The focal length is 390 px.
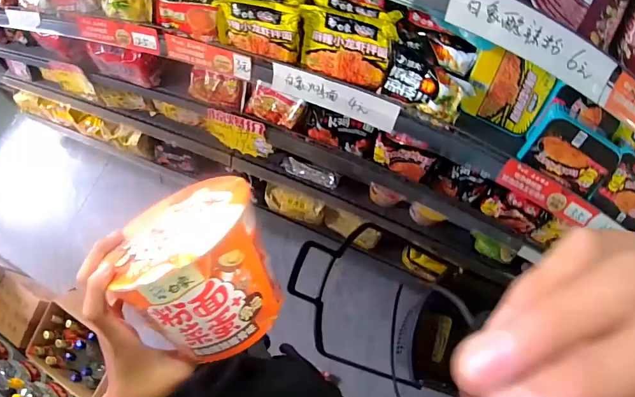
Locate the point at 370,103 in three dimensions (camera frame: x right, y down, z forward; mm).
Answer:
(104, -173, 715)

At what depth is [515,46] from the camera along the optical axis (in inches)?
17.90

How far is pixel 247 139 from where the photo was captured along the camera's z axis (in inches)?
39.75

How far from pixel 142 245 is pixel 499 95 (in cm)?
66.2

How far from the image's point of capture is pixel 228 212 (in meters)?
0.28

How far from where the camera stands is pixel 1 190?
157.3 cm

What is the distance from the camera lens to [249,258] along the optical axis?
0.29m

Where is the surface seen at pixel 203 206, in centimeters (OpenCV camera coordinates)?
(-9.1, 0.6, 30.4)

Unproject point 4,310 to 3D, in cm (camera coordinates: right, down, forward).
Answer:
(-114.5, 43.4, 107.8)

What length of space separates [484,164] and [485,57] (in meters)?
0.28

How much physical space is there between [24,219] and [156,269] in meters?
1.80

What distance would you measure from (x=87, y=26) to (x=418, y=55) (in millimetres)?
747

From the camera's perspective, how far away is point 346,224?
51.57 inches

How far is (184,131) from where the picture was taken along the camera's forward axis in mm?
1248

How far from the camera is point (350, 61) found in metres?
0.68

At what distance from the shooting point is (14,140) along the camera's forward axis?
1.64 meters
